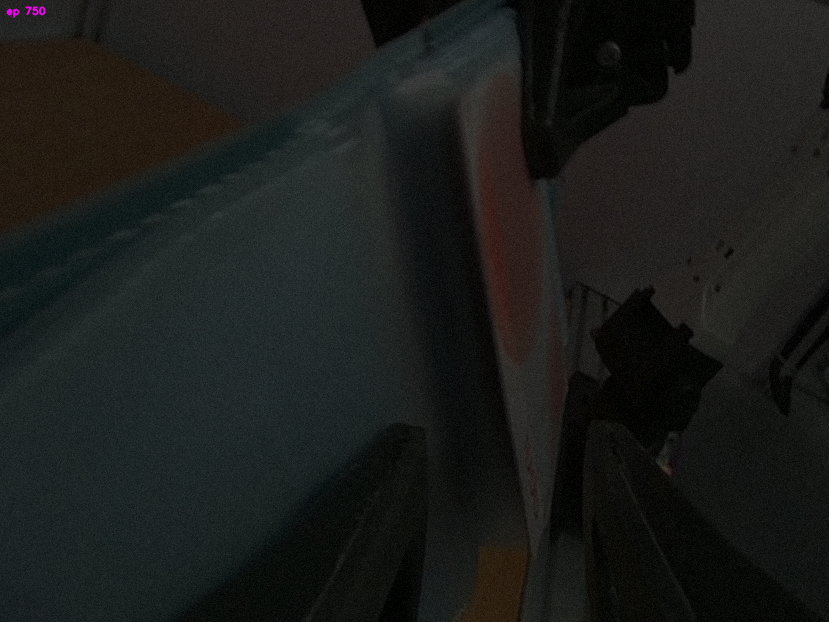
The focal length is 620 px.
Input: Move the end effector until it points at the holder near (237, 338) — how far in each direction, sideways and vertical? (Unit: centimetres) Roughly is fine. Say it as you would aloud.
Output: Three centimetres left, four centimetres up.
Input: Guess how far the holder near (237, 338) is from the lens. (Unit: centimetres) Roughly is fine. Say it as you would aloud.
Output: Six centimetres.
